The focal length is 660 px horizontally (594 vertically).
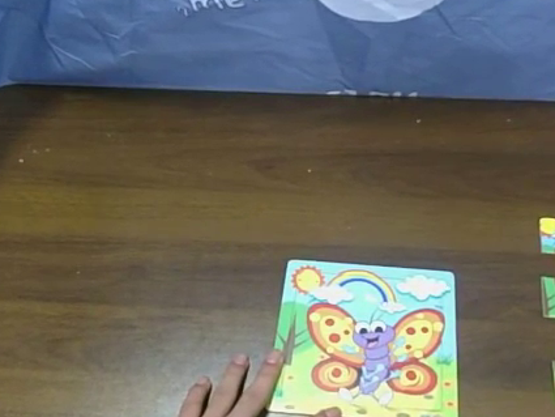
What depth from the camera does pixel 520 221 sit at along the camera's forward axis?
1.978ft

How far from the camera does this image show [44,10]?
645 millimetres

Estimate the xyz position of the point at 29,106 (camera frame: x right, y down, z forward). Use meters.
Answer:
(-0.266, -0.122, 0.733)

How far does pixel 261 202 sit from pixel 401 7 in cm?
23.5

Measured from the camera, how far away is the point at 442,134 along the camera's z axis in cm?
68.4

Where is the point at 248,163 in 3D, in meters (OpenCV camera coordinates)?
(-0.028, -0.050, 0.665)

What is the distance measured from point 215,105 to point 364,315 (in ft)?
1.039

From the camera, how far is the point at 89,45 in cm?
65.5

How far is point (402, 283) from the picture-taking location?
1.867ft

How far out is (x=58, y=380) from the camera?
0.537m

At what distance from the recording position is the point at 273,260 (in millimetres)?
590

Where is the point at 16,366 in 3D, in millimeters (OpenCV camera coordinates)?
(-210, 142, 546)

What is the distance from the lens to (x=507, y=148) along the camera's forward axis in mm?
668

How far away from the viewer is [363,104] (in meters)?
0.719

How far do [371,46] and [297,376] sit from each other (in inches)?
13.79
